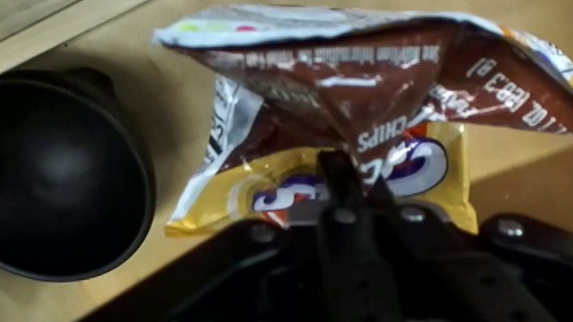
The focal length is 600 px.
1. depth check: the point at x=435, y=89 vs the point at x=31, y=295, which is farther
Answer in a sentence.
The point at x=31, y=295 is the more distant one.
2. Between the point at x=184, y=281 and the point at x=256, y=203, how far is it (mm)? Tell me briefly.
Straight line: 65 mm.
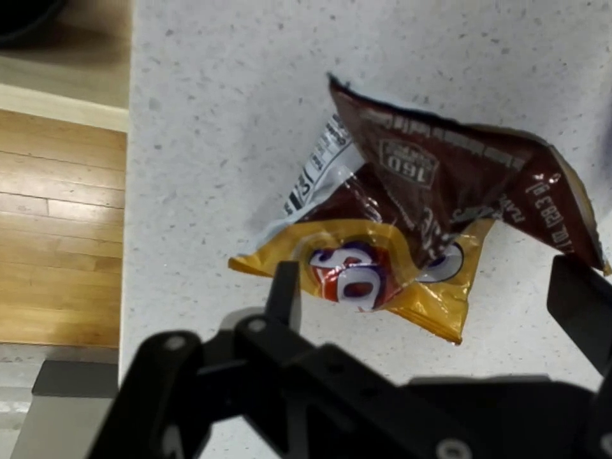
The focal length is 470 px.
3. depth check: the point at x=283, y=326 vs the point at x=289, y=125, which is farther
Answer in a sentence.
The point at x=289, y=125 is the more distant one.
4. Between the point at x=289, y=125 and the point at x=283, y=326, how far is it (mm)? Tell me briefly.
Straight line: 81 mm.
